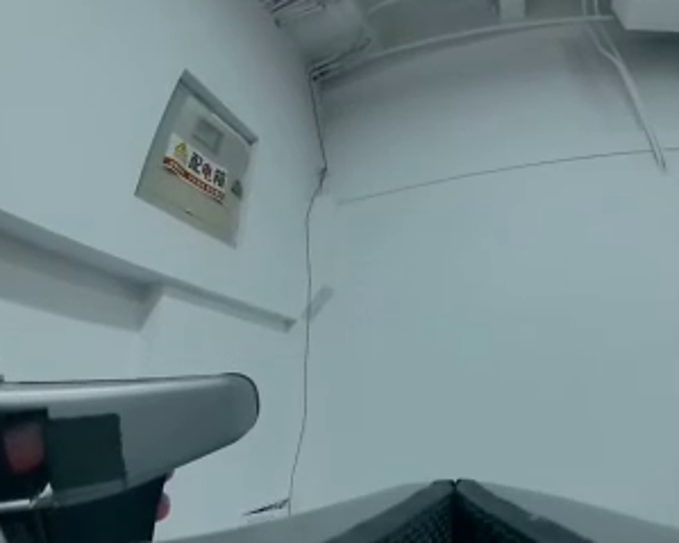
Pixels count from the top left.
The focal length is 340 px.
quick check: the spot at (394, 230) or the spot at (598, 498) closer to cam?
The spot at (598, 498)
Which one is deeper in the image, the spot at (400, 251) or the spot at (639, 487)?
The spot at (400, 251)
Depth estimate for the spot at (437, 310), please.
1.35 m
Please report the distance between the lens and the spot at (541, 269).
1.19 m
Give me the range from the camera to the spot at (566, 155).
1.28 m
